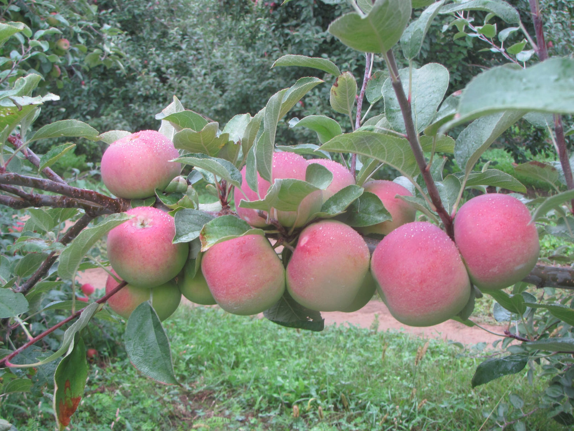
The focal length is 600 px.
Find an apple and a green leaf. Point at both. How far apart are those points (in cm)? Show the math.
Apple: at (420, 274), depth ≈ 46.7 cm
Green leaf: at (376, 149), depth ≈ 46.0 cm
Offset in the image plane ≈ 10.2 cm
Depth offset = 46.7 − 46.0 = 0.7 cm
Total distance = √(offset in the image plane² + depth offset²) = √(10.2² + 0.7²) = 10.2 cm
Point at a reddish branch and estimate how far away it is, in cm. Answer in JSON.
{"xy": [416, 144], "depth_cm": 43.8}
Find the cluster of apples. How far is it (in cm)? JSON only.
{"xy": [318, 247], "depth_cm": 48.7}
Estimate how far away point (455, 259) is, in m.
0.471
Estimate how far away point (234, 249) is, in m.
0.504
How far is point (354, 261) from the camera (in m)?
0.494
